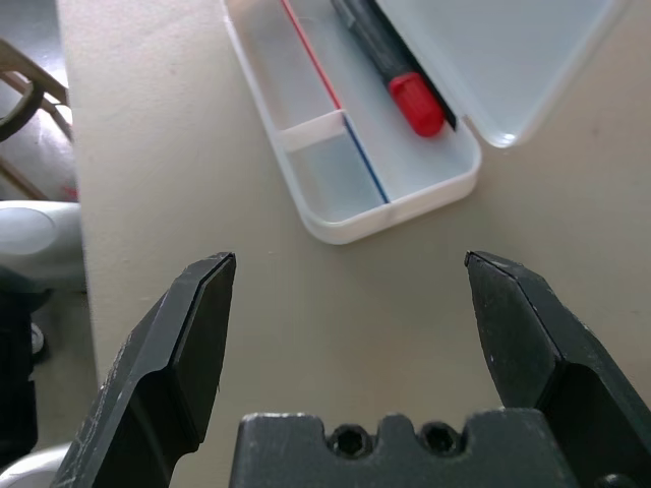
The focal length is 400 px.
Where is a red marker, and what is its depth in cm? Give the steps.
Position in the image: (410, 92)
Edge pixels: (378, 71), (402, 55)
Span in pixels = sqrt((402 - 378)^2 + (71 - 55)^2) = 29 px
Physical span ≈ 1.5 cm
Depth = focal length * physical span / span in pixels = 400 * 1.5 / 29 = 20.7 cm
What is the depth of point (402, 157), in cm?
19.9
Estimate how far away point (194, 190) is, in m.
0.217
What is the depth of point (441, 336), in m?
0.169
